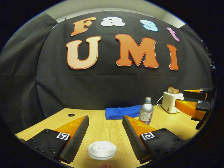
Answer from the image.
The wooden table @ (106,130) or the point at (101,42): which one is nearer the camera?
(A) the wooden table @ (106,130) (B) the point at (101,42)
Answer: A
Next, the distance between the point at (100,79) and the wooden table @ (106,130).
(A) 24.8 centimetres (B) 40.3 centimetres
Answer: B
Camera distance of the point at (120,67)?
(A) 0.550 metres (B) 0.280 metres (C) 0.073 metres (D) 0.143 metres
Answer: A
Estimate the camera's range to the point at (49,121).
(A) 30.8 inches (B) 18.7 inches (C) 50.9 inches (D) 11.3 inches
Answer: D
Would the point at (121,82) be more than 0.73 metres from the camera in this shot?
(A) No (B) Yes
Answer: A
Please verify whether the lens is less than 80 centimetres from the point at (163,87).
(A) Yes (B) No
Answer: A
